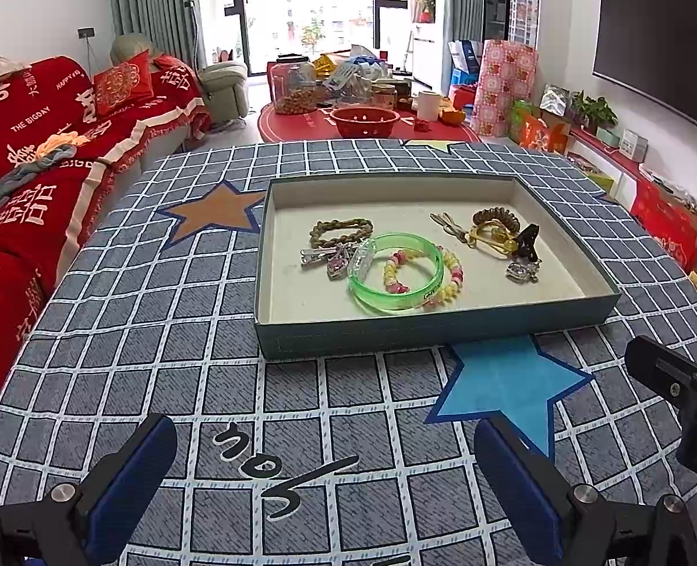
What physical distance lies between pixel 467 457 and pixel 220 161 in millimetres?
513

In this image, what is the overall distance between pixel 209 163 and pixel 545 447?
0.553 meters

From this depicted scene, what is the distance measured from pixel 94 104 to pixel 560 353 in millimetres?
2410

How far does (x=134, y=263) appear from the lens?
0.320 metres

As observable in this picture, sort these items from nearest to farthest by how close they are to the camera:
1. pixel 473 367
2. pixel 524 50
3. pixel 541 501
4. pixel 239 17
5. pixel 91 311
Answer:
1. pixel 541 501
2. pixel 473 367
3. pixel 91 311
4. pixel 524 50
5. pixel 239 17

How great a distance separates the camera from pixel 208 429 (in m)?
0.189

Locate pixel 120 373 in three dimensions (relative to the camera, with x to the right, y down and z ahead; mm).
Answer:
(-165, 63, 217)

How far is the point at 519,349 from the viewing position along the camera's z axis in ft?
0.786

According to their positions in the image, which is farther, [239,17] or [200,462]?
[239,17]

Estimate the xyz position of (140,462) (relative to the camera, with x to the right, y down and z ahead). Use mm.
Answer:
(-50, 43, 68)

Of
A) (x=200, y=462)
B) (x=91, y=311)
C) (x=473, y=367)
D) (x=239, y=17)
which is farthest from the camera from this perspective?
(x=239, y=17)

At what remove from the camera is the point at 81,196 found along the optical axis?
2.830ft

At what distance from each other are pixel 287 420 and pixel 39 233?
3.075 feet

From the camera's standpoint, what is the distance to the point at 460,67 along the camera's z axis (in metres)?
2.698

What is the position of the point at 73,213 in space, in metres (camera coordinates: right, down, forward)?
(-0.800, -0.226, 0.819)

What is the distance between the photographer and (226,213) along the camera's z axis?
381mm

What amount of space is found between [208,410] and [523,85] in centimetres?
287.2

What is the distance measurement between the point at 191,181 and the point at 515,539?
0.528 m

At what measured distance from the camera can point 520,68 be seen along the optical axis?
6.807ft

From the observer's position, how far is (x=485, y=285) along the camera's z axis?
0.941ft

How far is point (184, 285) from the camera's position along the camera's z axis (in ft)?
0.947

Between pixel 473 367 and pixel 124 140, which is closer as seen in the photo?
pixel 473 367

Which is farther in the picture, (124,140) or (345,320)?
(124,140)
